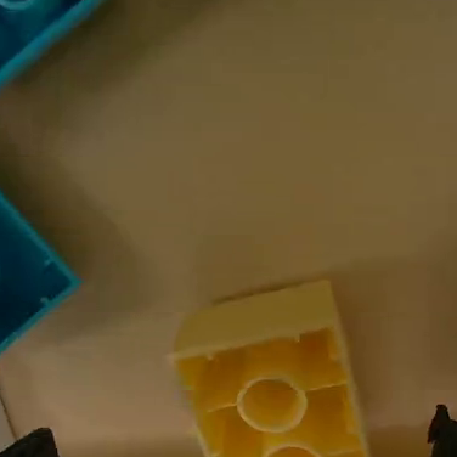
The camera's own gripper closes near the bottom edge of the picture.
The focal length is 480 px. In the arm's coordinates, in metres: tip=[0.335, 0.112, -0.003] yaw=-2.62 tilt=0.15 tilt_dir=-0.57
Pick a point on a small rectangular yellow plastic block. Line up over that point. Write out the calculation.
Small rectangular yellow plastic block: pixel (260, 361)
Going straight down, the gripper lands at: (245, 441)
Gap right in the image ≈ 0.003 m
Gap up in the image ≈ 0.019 m
Image right, in the arm's axes = (cos(yaw), sin(yaw)) = (cos(-2.62), sin(-2.62)) = (-0.867, -0.498)
Image up, in the arm's axes = (-sin(yaw), cos(yaw)) = (0.498, -0.867)
Move = gap right × image right + gap up × image up = 0.003 × (-0.867, -0.498) + 0.019 × (0.498, -0.867) = (0.007, -0.018) m
New position = tip + move = (0.335, 0.112) + (0.007, -0.018) = (0.342, 0.094) m
Distance to move = √(0.007² + (-0.018)²) = 0.019 m
Lined up before the move (within 0.02 m)? 0.019 < 0.02, so yes
